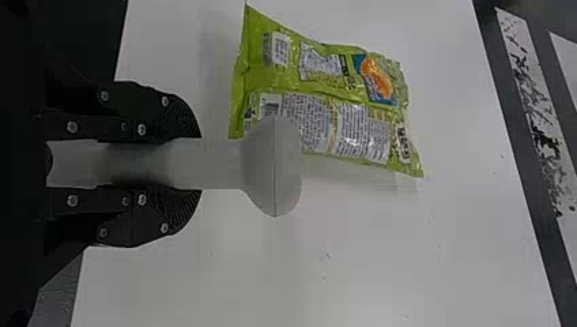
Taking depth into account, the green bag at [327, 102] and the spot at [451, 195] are 24.3 centimeters apart.
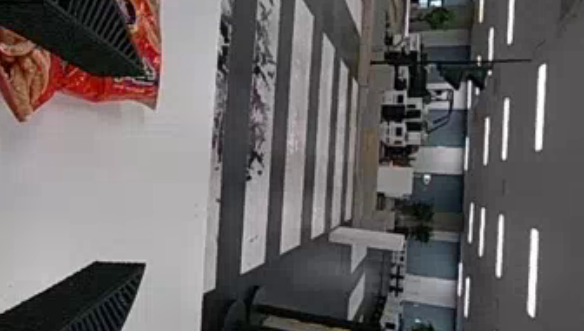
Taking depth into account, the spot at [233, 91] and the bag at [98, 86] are 193.0 centimeters apart.
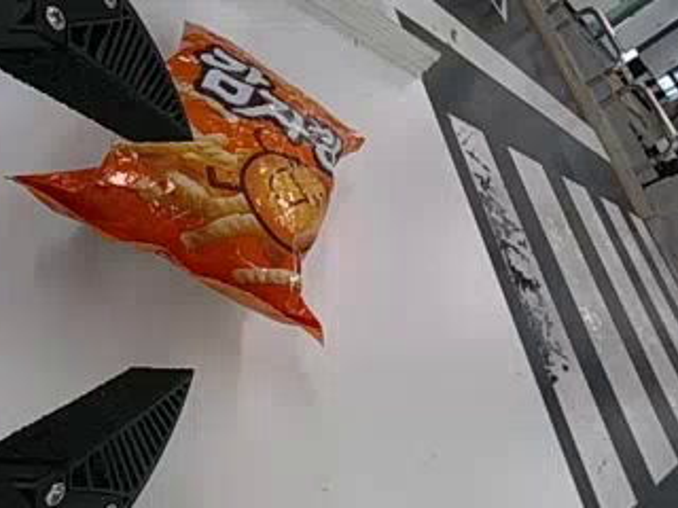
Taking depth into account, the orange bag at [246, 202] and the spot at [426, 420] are 24.0 centimeters apart.
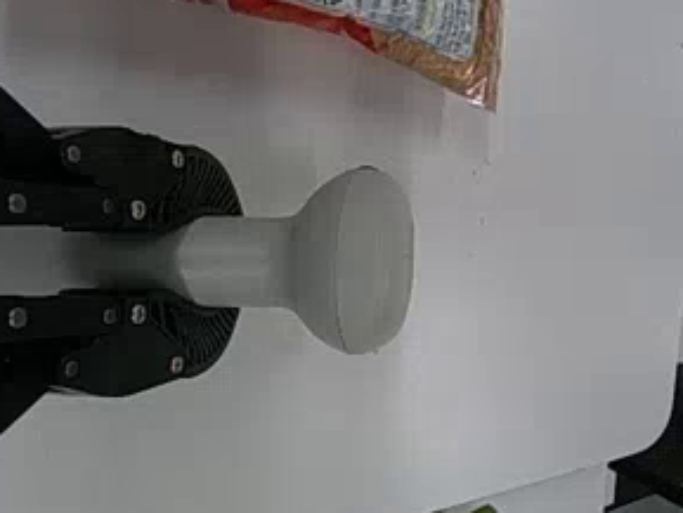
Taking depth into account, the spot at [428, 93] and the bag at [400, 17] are 6.7 centimeters apart.
